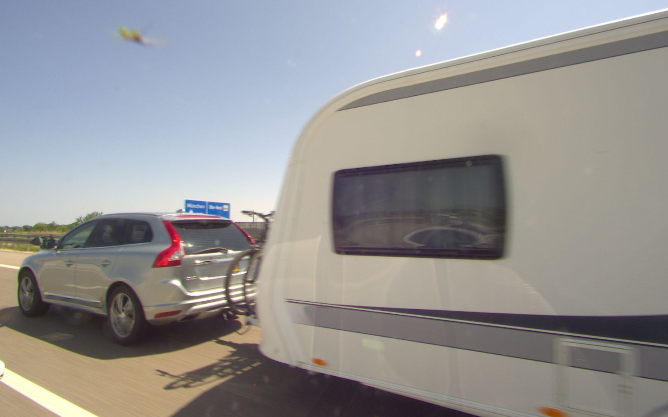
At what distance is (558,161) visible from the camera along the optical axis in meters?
2.03

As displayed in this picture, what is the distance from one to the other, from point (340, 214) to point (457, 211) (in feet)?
4.36

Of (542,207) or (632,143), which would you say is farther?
(542,207)

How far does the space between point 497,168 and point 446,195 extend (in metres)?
0.33

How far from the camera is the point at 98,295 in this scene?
481cm

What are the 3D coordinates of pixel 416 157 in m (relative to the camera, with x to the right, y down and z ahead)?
(0.54, -0.33, 2.45)

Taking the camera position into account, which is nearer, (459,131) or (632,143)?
(632,143)

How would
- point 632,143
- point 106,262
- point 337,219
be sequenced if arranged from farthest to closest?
point 106,262
point 337,219
point 632,143

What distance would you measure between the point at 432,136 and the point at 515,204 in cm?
65

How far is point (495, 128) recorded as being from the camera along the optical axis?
2.22 meters

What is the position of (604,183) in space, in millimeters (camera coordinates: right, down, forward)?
(1454, -126, 2002)

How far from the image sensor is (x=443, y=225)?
2351 mm

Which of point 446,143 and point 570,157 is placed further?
point 446,143

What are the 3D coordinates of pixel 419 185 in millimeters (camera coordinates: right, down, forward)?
(559, -143, 2431)

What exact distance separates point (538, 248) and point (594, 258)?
0.28 metres

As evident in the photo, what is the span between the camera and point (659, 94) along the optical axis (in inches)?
72.6

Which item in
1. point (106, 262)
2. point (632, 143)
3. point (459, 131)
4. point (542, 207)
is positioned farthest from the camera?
point (106, 262)

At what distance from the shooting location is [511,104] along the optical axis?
2177 mm

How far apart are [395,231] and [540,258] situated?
2.83ft

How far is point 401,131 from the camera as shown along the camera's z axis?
2530 mm

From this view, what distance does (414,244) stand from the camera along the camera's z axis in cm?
244

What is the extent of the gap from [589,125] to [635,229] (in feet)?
1.88

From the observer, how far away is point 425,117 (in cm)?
241
